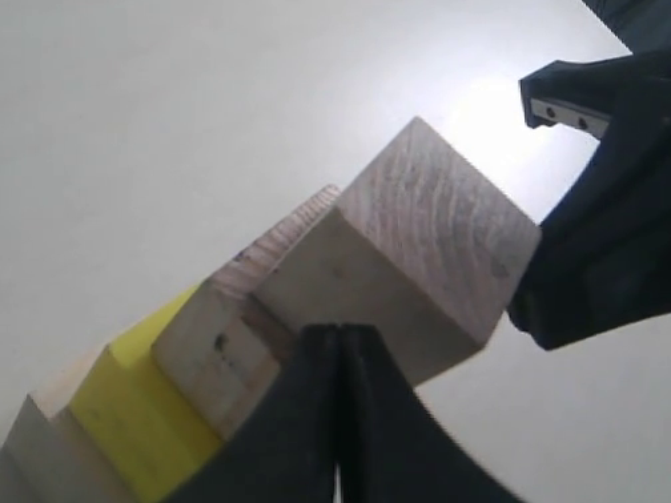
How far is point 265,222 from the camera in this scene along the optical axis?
396 mm

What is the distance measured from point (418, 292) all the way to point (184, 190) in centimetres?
28.2

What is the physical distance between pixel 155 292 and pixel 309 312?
0.222 meters

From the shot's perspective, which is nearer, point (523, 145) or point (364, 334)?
point (364, 334)

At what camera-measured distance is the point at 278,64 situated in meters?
0.463

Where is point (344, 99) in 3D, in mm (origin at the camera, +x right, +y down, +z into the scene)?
(6, -114, 482)

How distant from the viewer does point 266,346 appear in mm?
144

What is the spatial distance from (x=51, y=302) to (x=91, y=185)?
2.73 inches

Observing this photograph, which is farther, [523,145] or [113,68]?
[523,145]

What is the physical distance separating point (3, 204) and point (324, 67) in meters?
0.253

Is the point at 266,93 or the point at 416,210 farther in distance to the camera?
the point at 266,93

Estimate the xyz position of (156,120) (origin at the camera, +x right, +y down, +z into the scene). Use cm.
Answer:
(-10.7, -7.9, 38.9)

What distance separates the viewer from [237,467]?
7.4 centimetres

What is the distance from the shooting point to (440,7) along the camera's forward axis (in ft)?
1.999

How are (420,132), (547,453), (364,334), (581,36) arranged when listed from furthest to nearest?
1. (581,36)
2. (547,453)
3. (420,132)
4. (364,334)

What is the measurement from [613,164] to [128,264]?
253 millimetres

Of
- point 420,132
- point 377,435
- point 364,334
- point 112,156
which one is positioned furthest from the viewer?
point 112,156

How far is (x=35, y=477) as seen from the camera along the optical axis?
26.6cm

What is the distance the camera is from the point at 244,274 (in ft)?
0.491

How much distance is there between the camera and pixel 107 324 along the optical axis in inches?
12.70

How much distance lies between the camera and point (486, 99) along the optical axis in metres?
0.576

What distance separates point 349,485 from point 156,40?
0.381m

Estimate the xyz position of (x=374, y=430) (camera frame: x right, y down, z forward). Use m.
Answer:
(0.005, 0.022, 0.083)
